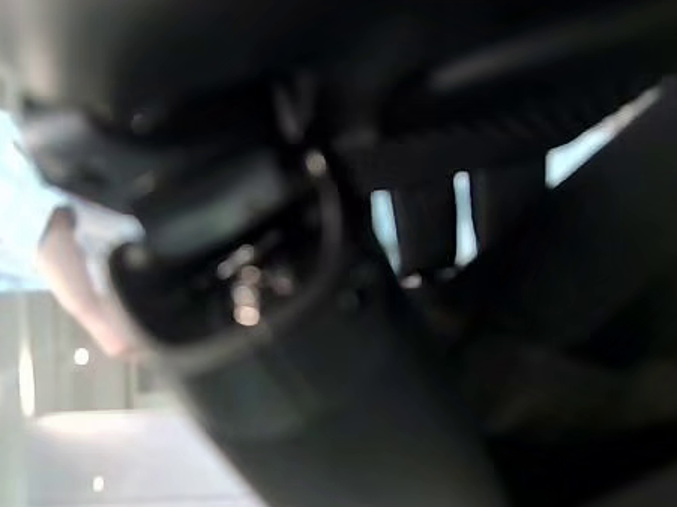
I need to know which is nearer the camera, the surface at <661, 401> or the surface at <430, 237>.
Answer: surface at <661, 401>
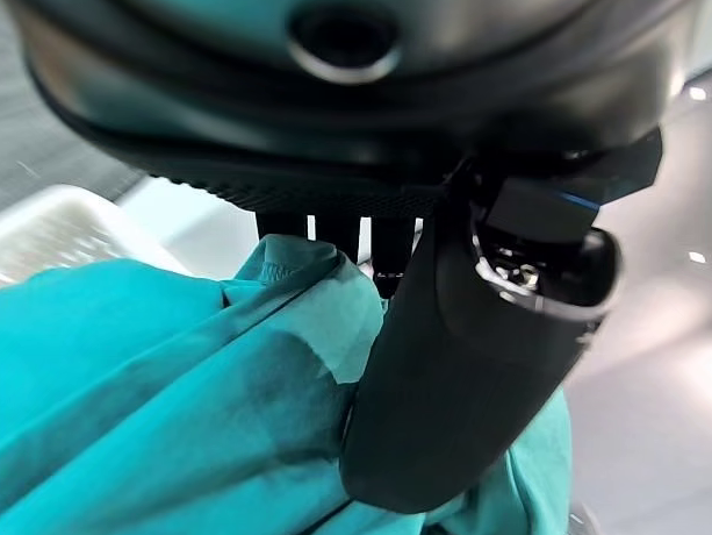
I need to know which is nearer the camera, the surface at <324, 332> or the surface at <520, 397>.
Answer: surface at <520, 397>
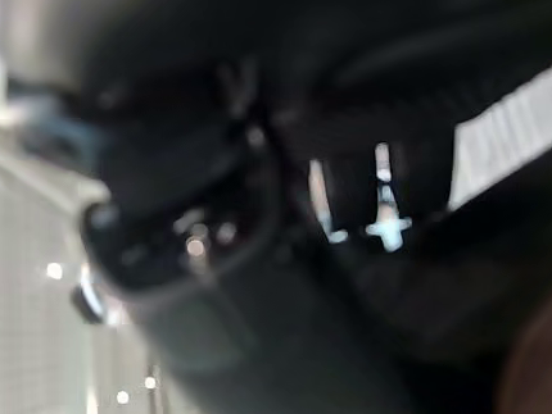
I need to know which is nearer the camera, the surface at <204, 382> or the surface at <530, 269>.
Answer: surface at <204, 382>
